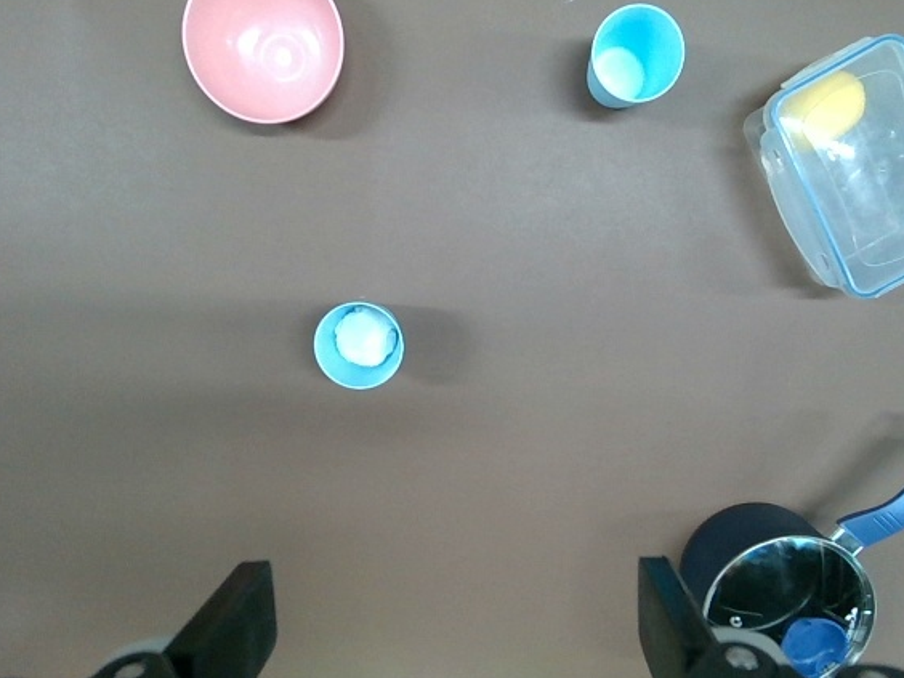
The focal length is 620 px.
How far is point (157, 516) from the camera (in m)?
0.641
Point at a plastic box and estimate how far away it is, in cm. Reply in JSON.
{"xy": [853, 141], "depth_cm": 54.6}
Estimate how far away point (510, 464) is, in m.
0.645
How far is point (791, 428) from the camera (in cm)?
64.9
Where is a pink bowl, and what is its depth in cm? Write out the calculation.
Location: (262, 24)
Opposite edges: (183, 38), (343, 38)
Size in pixels = 343 - 183 = 160 px
Actual size ≈ 13.3 cm
Depth = focal length × actual size / size in pixels = 620 × 13.3 / 160 = 51.5 cm
